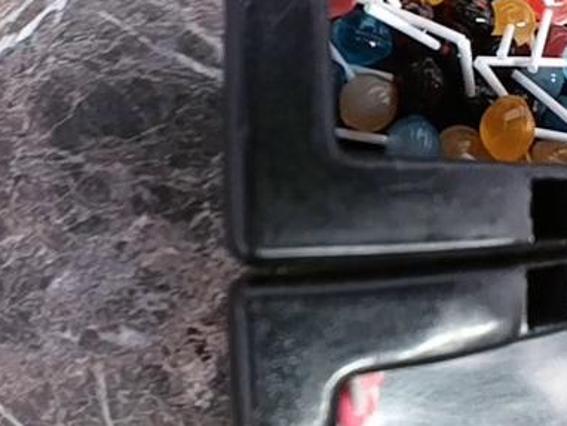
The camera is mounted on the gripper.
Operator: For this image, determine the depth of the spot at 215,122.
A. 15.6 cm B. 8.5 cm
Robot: A
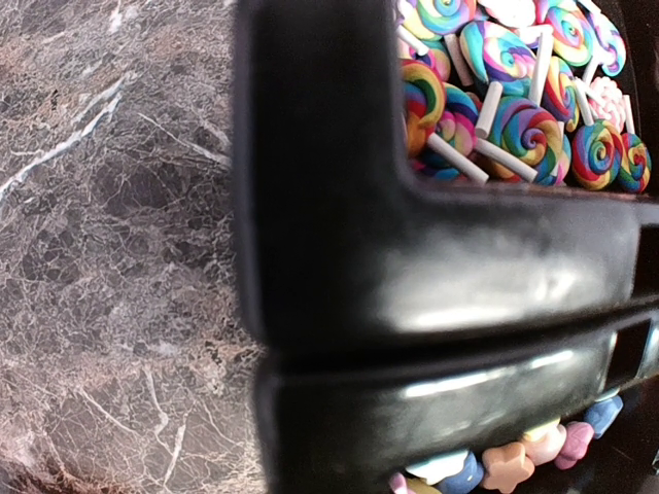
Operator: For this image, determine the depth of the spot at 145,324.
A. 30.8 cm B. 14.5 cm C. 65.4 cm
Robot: B
